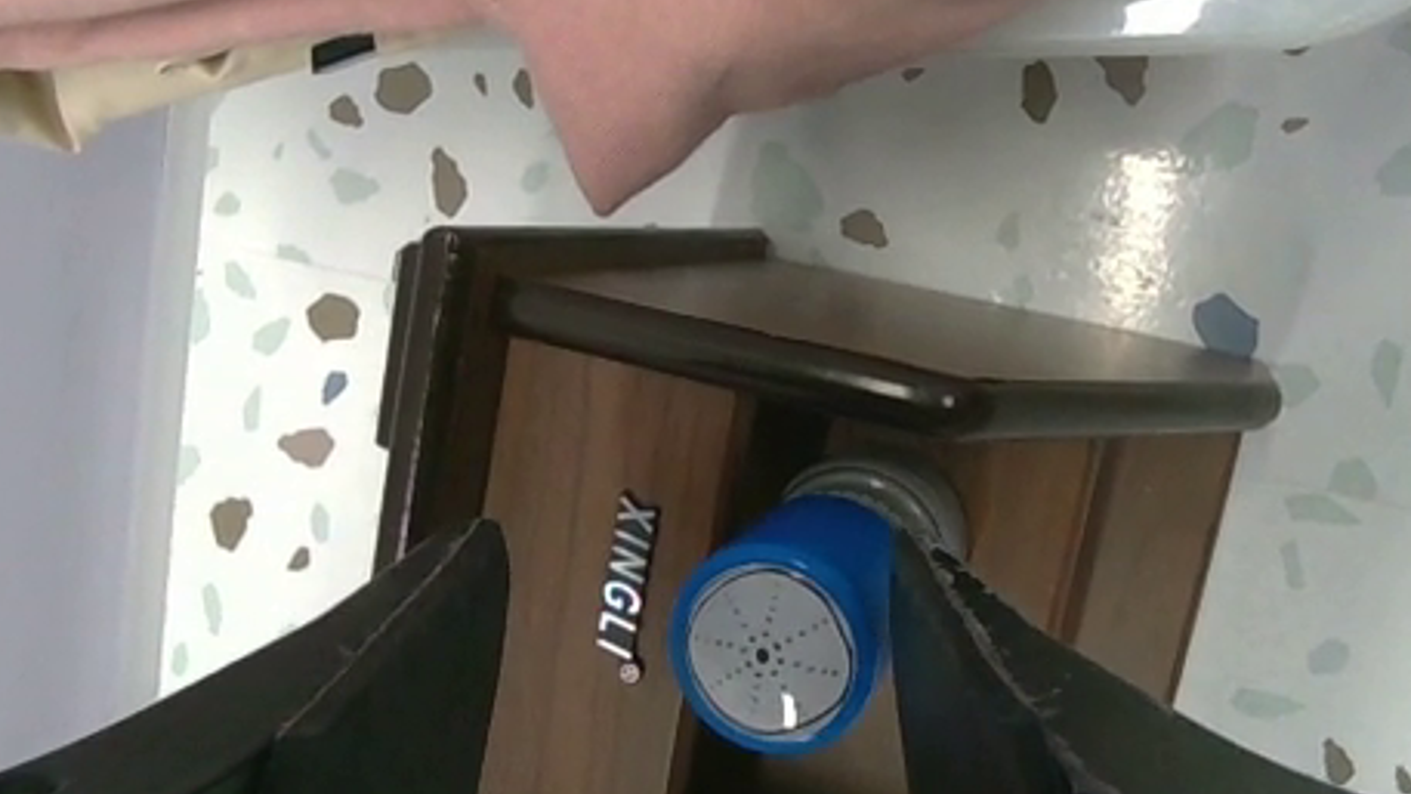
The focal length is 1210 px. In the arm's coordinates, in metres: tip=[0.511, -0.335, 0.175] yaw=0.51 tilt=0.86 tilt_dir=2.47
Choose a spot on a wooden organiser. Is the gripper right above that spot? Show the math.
Wooden organiser: at (563, 526)
Where the gripper would land: (722, 535)
Error right in the image ≈ -0.034 m
Error up in the image ≈ -0.005 m
Image right, in the arm's axes = (cos(yaw), sin(yaw)) = (cos(0.51), sin(0.51)) = (0.873, 0.488)
Image up, in the arm's axes = (-sin(yaw), cos(yaw)) = (-0.488, 0.873)
Move = error right × image right + error up × image up = -0.034 × (0.873, 0.488) + (-0.005) × (-0.488, 0.873) = (-0.027, -0.021) m
Goal = tip + move = (0.511, -0.335) + (-0.027, -0.021) = (0.484, -0.356) m
Distance to move = √((-0.027)² + (-0.021)²) = 0.034 m
Lined up (within 0.02 m)? 0.034 ≥ 0.02, so no
